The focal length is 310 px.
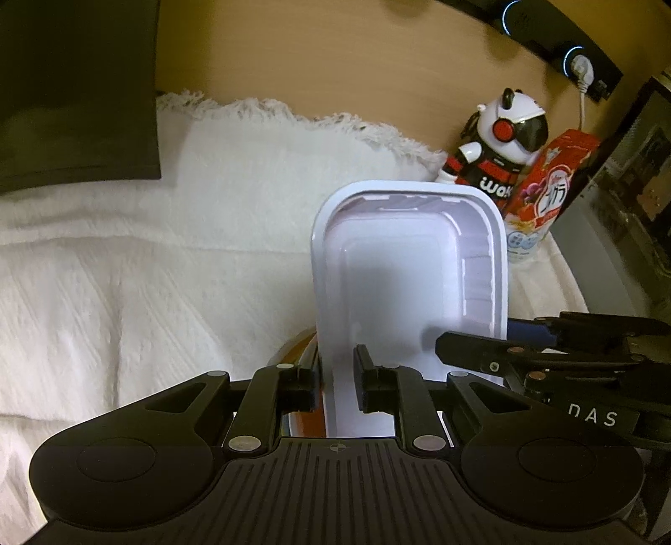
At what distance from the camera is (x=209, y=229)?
32.4cm

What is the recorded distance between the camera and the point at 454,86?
13.80 inches

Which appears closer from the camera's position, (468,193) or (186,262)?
(468,193)

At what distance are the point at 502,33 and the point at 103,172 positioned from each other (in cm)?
50.3

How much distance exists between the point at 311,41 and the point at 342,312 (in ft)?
1.06

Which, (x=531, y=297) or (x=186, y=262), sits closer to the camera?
(x=186, y=262)

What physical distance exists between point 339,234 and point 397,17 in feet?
1.02

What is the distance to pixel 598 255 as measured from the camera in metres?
0.39

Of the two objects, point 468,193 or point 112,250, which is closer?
point 468,193

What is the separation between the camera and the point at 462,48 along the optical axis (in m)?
0.30

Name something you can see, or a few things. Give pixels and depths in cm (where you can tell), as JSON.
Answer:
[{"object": "white tray", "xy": [409, 268], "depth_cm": 17.2}, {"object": "cloth-covered bench", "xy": [147, 273], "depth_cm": 27.5}, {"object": "orange dish", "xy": [308, 413]}]

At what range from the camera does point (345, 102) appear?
36.7 centimetres

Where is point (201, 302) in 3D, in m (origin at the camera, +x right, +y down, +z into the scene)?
(-0.136, 0.027, 0.292)

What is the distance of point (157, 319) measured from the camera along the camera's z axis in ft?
0.87

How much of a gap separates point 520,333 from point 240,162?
12.94 inches

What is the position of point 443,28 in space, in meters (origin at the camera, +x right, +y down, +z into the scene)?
(0.130, -0.303, 0.278)

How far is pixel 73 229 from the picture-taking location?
9.60 inches

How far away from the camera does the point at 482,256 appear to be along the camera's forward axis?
166mm
